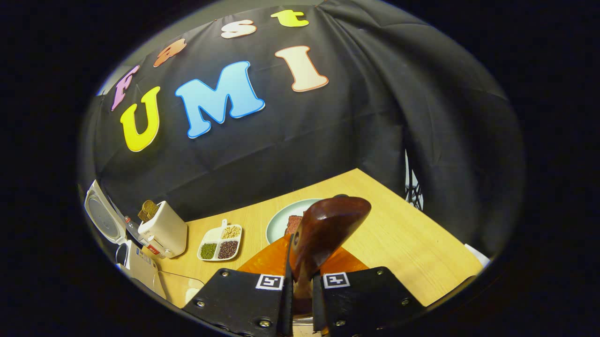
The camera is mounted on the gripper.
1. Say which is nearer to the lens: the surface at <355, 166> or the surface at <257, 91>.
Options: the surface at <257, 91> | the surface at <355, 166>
the surface at <257, 91>
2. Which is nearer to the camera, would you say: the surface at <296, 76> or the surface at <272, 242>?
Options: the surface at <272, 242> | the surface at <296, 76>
the surface at <272, 242>
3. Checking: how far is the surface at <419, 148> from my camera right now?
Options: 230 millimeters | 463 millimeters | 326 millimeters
463 millimeters
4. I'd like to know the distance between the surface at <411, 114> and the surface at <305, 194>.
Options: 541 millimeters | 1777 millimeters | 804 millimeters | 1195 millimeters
541 millimeters
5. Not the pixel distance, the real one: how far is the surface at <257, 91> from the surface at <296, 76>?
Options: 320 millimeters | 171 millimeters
171 millimeters
